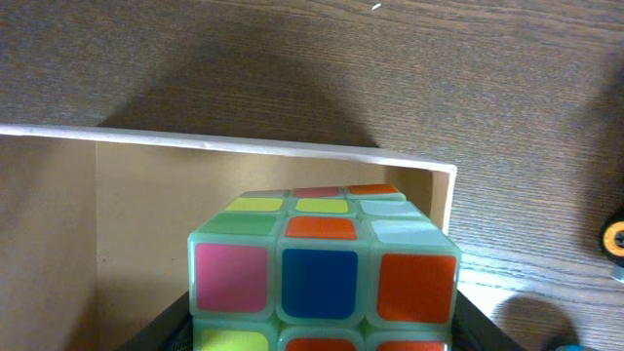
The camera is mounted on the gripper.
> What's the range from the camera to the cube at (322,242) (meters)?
Estimated at 0.065 meters.
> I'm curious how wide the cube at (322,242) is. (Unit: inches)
It's about 0.7 inches across.
